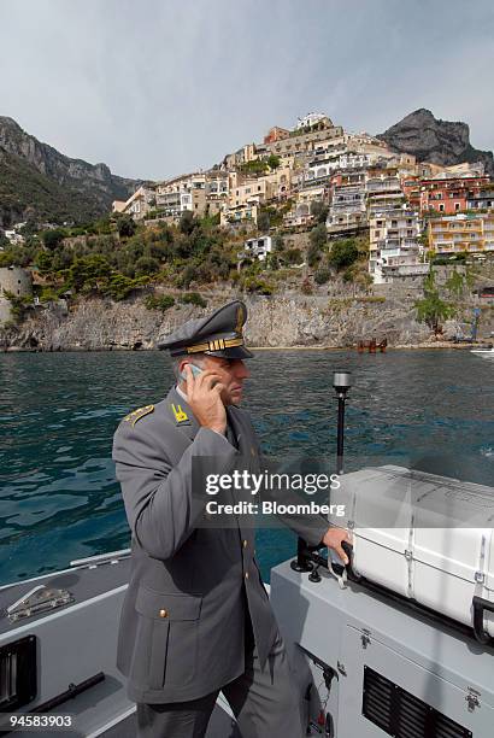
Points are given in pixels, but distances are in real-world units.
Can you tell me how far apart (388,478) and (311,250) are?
75.6m

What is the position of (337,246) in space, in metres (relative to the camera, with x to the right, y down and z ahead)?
(15.38, -20.68, 69.62)

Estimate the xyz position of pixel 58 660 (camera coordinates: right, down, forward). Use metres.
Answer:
(-1.17, 1.81, 2.56)

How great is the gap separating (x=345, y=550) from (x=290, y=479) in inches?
18.5

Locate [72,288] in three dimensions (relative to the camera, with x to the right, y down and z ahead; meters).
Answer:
(-29.92, -13.77, 70.75)

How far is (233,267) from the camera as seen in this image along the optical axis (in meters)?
78.4

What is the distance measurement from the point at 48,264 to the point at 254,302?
3992 cm

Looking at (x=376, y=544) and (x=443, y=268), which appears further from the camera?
(x=443, y=268)

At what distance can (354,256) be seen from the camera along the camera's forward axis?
6931cm

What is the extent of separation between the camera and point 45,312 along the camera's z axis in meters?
65.0

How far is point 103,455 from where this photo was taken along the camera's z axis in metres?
9.93

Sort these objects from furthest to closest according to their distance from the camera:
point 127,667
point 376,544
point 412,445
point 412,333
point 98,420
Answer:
1. point 412,333
2. point 98,420
3. point 412,445
4. point 376,544
5. point 127,667

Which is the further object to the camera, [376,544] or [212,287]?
[212,287]

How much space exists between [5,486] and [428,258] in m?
70.2

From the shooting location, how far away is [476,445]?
1084 centimetres

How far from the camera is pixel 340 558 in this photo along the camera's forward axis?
7.46 feet

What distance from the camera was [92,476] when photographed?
851 centimetres

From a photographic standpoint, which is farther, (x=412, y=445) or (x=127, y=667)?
(x=412, y=445)

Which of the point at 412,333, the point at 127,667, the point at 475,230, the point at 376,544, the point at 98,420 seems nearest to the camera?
the point at 127,667

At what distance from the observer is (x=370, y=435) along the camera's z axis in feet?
39.1

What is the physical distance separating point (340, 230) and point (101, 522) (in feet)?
253

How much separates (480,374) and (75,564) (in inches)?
1132

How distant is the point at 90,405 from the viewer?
1678cm
